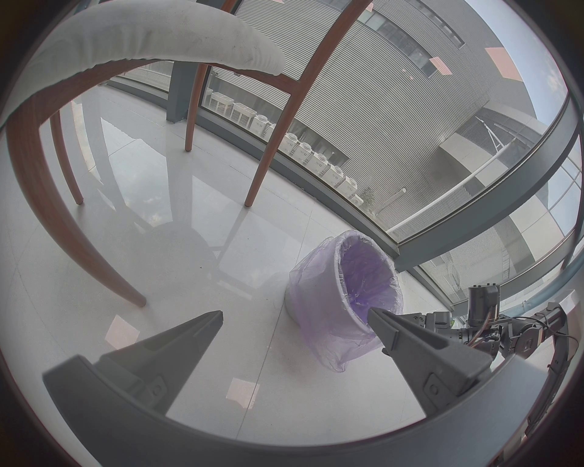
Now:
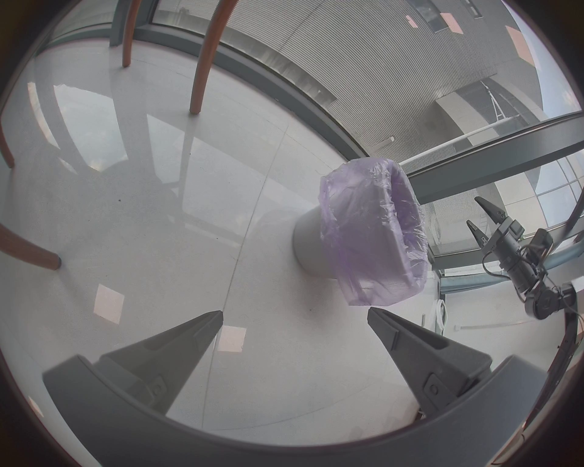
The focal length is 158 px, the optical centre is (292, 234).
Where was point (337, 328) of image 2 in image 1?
[351, 370]
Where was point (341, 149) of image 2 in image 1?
[353, 223]
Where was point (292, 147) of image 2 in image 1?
[315, 229]
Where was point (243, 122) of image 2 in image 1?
[281, 212]
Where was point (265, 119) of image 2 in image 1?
[295, 207]
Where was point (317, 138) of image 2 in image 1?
[333, 217]
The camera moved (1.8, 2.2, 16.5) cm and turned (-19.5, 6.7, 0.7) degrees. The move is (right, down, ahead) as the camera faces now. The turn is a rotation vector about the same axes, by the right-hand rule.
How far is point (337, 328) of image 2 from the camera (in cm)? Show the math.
Match in image 1: (351, 370)
Lens distortion: too large to triangulate
Depth by eye ≈ 40.5 cm
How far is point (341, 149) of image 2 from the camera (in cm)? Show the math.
Match in image 1: (353, 223)
Lens distortion: too large to triangulate
Depth by eye ≈ 57.3 cm
